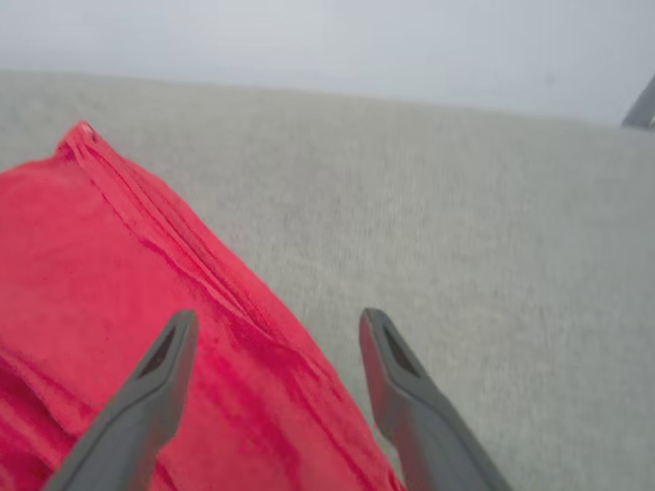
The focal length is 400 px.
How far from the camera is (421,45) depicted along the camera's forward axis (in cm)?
47.8

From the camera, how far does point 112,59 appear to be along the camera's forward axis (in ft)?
1.792

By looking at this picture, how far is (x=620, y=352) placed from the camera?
0.772 ft

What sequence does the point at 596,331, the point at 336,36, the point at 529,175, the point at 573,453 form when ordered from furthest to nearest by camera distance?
the point at 336,36 → the point at 529,175 → the point at 596,331 → the point at 573,453

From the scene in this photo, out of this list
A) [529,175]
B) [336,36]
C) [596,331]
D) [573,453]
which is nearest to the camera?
[573,453]

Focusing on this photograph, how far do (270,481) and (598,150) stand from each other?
0.347m

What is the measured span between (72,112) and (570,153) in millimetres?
432

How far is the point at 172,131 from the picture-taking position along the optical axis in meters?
0.336

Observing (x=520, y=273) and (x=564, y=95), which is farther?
(x=564, y=95)

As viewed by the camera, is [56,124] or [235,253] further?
[56,124]

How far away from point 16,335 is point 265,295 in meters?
0.125

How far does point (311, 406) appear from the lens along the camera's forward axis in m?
0.189

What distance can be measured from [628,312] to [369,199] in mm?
162

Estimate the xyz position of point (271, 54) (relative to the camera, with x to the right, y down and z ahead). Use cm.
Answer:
(-7.0, -24.1, 50.9)

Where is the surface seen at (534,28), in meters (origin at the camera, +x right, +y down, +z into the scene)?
(0.212, -0.224, 0.450)

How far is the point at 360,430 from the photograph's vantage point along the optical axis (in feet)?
0.611

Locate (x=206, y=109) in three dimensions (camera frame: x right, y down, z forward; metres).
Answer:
(-0.110, -0.125, 0.362)

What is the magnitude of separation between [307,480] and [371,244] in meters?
0.142

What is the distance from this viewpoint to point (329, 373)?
0.202 metres

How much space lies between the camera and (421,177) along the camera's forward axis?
1.018ft

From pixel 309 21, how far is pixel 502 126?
25.4cm

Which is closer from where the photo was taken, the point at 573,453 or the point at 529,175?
the point at 573,453

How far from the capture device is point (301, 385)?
19.5 centimetres
